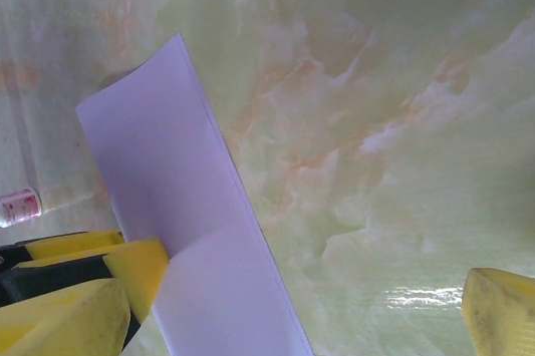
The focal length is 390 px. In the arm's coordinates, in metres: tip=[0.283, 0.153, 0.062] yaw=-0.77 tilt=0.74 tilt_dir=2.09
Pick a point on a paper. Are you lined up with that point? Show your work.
Paper: pixel (227, 318)
Going straight down, the gripper lands at: (392, 219)
Offset right in the picture ≈ -0.091 m
Offset up in the picture ≈ -0.084 m
Picture right, in the arm's axes = (cos(yaw), sin(yaw)) = (cos(-0.77), sin(-0.77)) = (0.718, -0.696)
Picture up, in the arm's axes = (-sin(yaw), cos(yaw)) = (0.696, 0.718)
Move = offset right × picture right + offset up × picture up = -0.091 × (0.718, -0.696) + (-0.084) × (0.696, 0.718) = (-0.124, 0.003) m
Target = tip + move = (0.283, 0.153) + (-0.124, 0.003) = (0.159, 0.156) m
Length of the move = √((-0.124)² + 0.003²) = 0.124 m
Lined up (within 0.02 m)? 0.124 ≥ 0.02, so no
